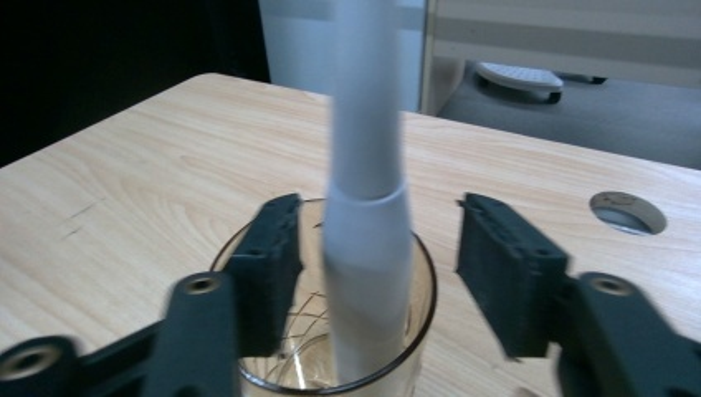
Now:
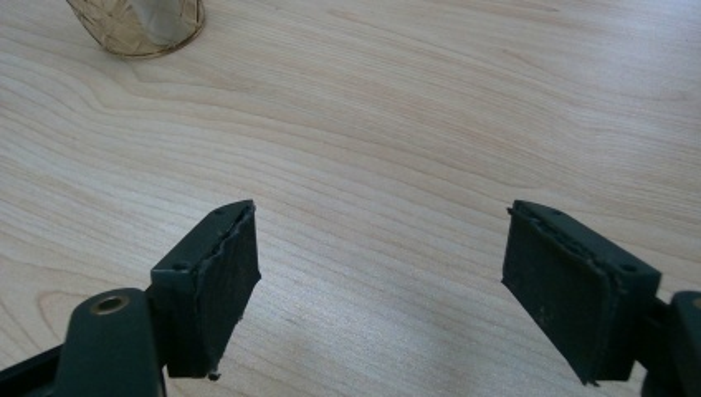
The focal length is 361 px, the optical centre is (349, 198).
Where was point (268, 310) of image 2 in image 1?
out of view
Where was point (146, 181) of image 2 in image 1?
out of view
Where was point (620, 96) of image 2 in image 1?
out of view
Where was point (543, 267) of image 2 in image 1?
on the gripper
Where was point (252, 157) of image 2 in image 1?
out of view
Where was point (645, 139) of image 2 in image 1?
out of view
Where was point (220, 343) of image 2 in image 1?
on the gripper
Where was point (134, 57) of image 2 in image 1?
out of view
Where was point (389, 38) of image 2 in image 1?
out of view
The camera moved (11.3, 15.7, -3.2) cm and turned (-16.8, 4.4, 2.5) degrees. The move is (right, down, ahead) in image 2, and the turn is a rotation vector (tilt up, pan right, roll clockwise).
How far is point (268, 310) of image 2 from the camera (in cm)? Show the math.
Match in image 1: out of view, so can't triangulate
Depth ≈ 13.5 cm
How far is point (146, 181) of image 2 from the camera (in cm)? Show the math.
Match in image 1: out of view, so can't triangulate
Depth ≈ 16.9 cm
